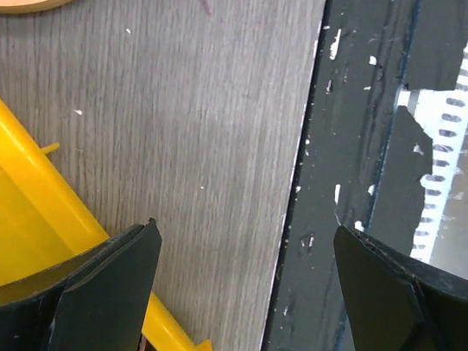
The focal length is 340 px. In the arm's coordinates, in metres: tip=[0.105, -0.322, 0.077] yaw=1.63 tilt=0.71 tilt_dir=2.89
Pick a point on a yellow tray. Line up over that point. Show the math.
Yellow tray: at (36, 226)
Spot straight below the gripper: (219, 201)
Offset right in the image ≈ -0.101 m
Offset up in the image ≈ -0.006 m
Image right, in the arm's axes = (cos(yaw), sin(yaw)) = (cos(1.63), sin(1.63)) = (-0.059, 0.998)
Image up, in the arm's axes = (-sin(yaw), cos(yaw)) = (-0.998, -0.059)
Move = offset right · image right + offset up · image up = -0.101 · (-0.059, 0.998) + (-0.006) · (-0.998, -0.059) = (0.012, -0.100) m
New position = tip + move = (0.105, -0.322) + (0.012, -0.100) = (0.117, -0.422) m
Distance to move = √(0.012² + (-0.100)²) = 0.101 m
Lined up before the move (within 0.02 m)? 0.101 ≥ 0.02, so no
